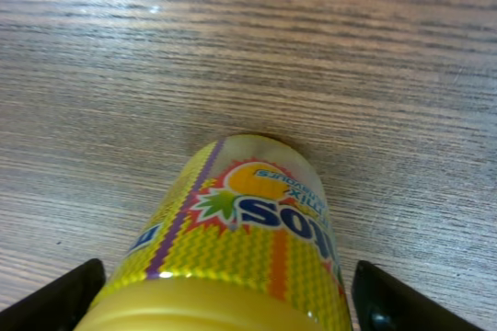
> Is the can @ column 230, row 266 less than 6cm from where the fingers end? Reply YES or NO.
YES.
